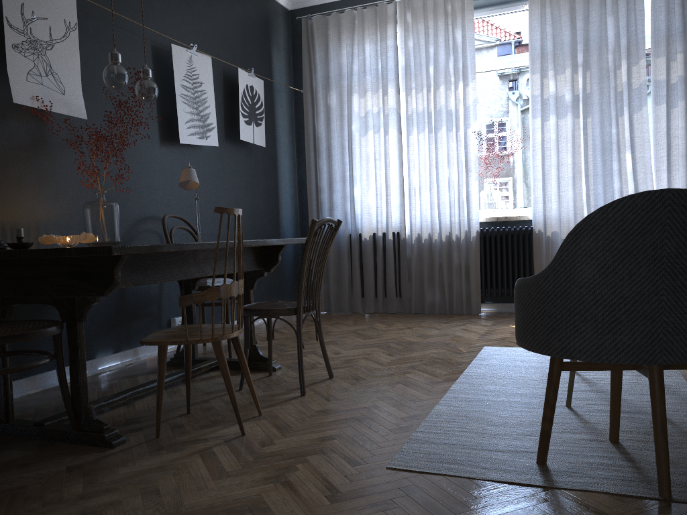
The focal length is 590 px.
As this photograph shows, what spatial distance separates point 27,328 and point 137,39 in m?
2.39

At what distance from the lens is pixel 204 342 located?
7.07ft

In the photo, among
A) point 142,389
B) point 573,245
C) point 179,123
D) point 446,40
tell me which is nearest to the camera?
point 573,245

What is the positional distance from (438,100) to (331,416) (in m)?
3.51

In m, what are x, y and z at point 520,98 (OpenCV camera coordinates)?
(1.57, -1.49, 5.26)

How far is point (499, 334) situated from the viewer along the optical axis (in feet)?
13.5

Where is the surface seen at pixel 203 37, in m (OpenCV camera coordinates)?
(-1.05, -1.73, 4.48)

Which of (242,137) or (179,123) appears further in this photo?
(242,137)

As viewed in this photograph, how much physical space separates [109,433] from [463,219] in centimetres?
365

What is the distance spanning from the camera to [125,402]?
2.75 m

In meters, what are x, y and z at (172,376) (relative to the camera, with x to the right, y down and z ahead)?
(-0.86, 0.55, 2.97)

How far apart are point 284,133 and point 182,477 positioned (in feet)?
14.1

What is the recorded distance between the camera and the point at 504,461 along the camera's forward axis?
185cm

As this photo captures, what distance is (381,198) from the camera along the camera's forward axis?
5427mm

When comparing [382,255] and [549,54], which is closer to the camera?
[549,54]

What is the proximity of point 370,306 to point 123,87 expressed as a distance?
328 centimetres

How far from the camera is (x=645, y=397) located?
2476 mm

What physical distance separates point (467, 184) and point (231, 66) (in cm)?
219

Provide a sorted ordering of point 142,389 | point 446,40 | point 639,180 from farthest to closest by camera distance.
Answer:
1. point 446,40
2. point 639,180
3. point 142,389

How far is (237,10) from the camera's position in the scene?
16.2ft

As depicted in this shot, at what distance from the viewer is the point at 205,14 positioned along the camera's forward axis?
4504mm

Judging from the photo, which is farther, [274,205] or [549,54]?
[274,205]

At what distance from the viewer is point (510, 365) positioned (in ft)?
10.3
